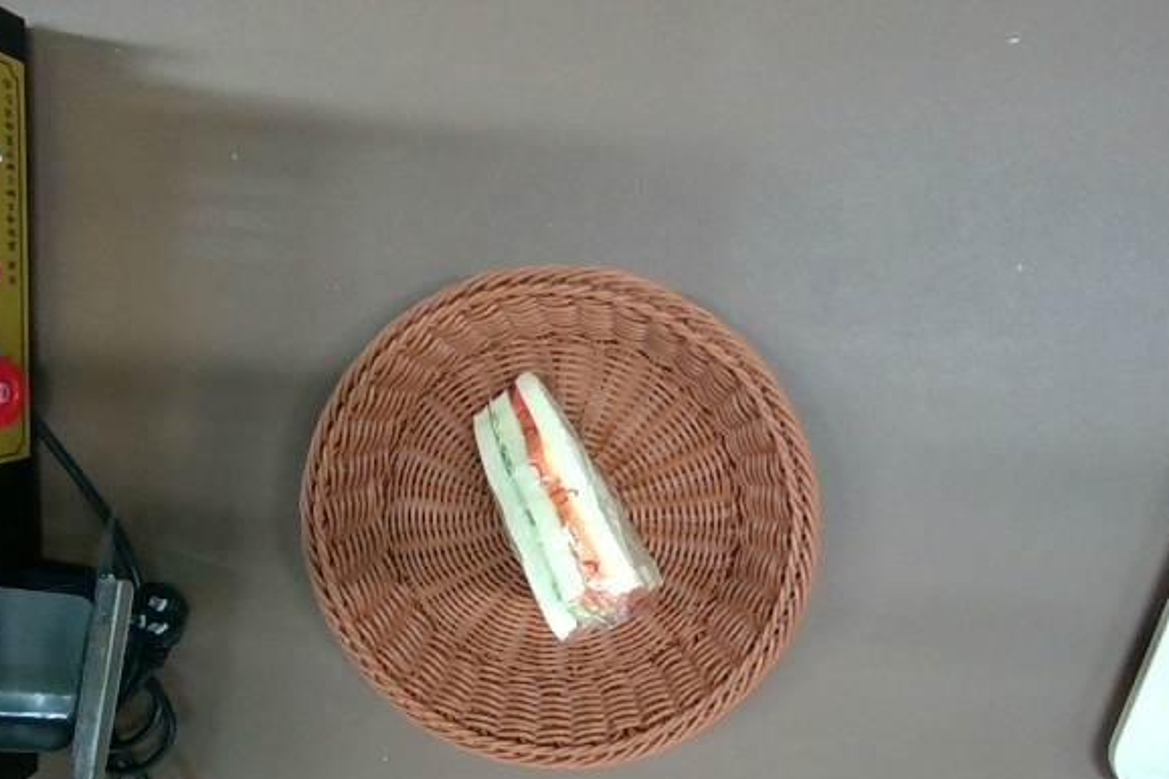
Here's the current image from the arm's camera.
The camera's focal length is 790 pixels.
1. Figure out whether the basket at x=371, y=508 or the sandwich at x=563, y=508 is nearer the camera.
The sandwich
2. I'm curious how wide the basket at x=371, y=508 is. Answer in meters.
About 0.294 m
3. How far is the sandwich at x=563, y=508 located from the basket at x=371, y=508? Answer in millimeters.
About 149 mm
